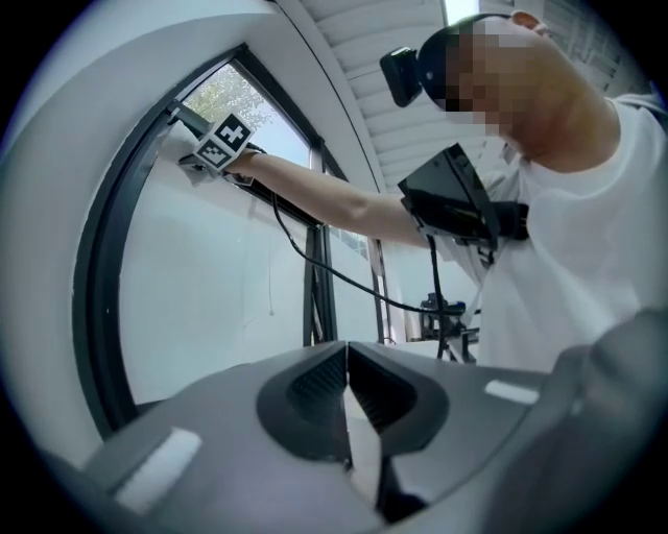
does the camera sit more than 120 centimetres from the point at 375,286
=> yes
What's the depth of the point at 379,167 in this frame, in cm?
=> The estimated depth of the point at 379,167 from the camera is 143.0 centimetres.
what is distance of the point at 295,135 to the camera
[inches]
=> The distance from the camera to the point at 295,135 is 36.0 inches.
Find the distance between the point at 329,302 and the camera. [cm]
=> Seen from the camera, the point at 329,302 lies at a depth of 75.7 centimetres.
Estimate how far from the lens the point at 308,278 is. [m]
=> The estimated depth of the point at 308,278 from the camera is 0.783 metres.
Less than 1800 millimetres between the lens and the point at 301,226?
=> yes
